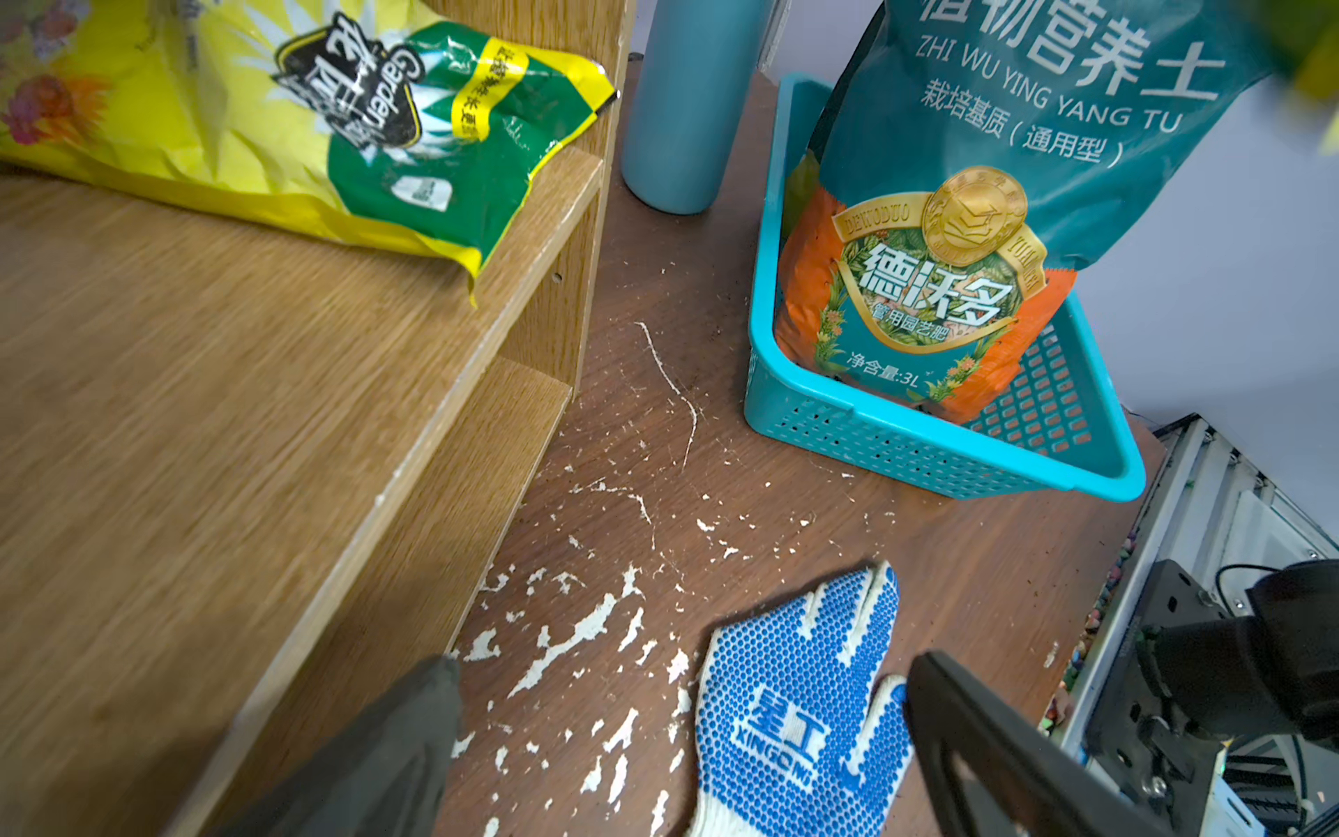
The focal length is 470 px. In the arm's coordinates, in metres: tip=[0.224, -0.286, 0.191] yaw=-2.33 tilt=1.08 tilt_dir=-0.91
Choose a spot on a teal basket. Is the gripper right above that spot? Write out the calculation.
Teal basket: pixel (1053, 437)
Spot straight below the gripper: (578, 722)
Error right in the picture: about 0.313 m
Error up in the picture: about 0.162 m
Picture right, in the arm's axes = (cos(yaw), sin(yaw)) = (cos(-2.33), sin(-2.33)) = (-0.688, -0.725)
Picture up, in the arm's axes = (-sin(yaw), cos(yaw)) = (0.725, -0.688)
Move = error right * picture right + error up * picture up = 0.313 * (-0.688, -0.725) + 0.162 * (0.725, -0.688) = (-0.098, -0.338) m
Target = tip + move = (0.224, -0.286) + (-0.098, -0.338) = (0.126, -0.624) m
Distance to move = sqrt((-0.098)^2 + (-0.338)^2) = 0.352 m
Lined up (within 0.02 m)? 0.352 >= 0.02, so no
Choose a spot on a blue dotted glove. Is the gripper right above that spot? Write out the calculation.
Blue dotted glove: pixel (802, 751)
Spot straight below the gripper: (578, 722)
Error right in the picture: about 0.119 m
Error up in the picture: about -0.012 m
Picture right, in the arm's axes = (cos(yaw), sin(yaw)) = (cos(-2.33), sin(-2.33)) = (-0.688, -0.725)
Picture up, in the arm's axes = (-sin(yaw), cos(yaw)) = (0.725, -0.688)
Move = error right * picture right + error up * picture up = 0.119 * (-0.688, -0.725) + (-0.012) * (0.725, -0.688) = (-0.091, -0.078) m
Target = tip + move = (0.224, -0.286) + (-0.091, -0.078) = (0.133, -0.364) m
Distance to move = sqrt((-0.091)^2 + (-0.078)^2) = 0.120 m
Lined up (within 0.02 m)? 0.120 >= 0.02, so no
